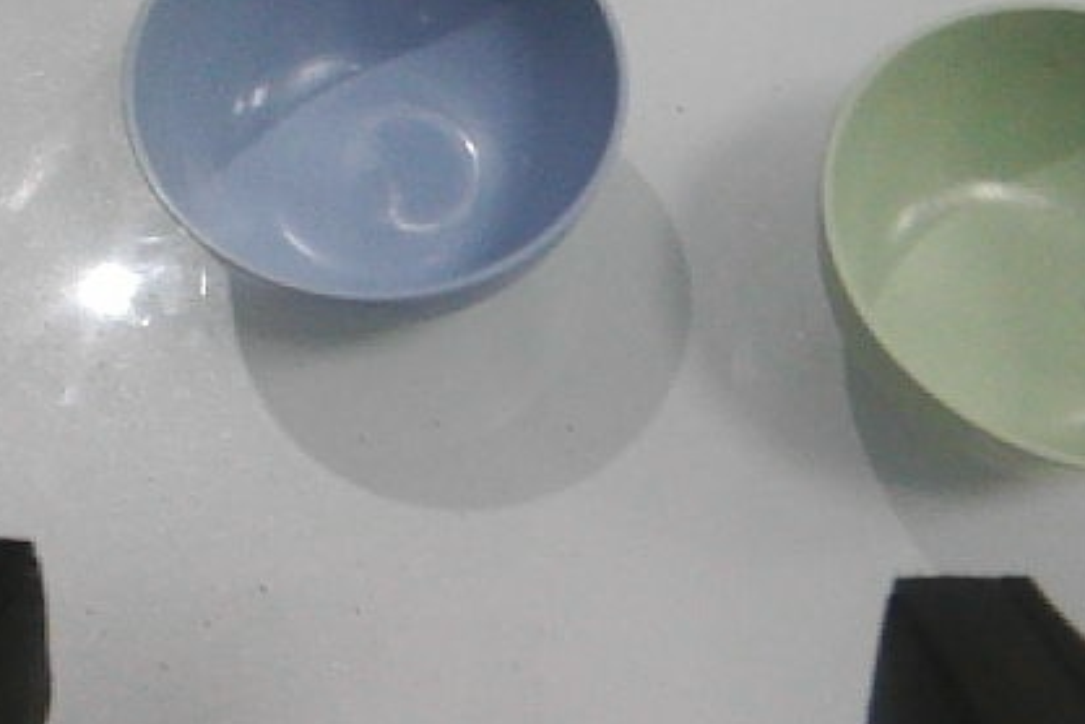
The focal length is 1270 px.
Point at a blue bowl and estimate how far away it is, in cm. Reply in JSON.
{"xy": [373, 79], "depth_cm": 40.4}
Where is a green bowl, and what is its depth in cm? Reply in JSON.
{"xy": [1068, 209], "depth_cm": 39.0}
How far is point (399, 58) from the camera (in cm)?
40.2
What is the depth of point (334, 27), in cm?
39.6
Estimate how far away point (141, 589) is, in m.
0.34
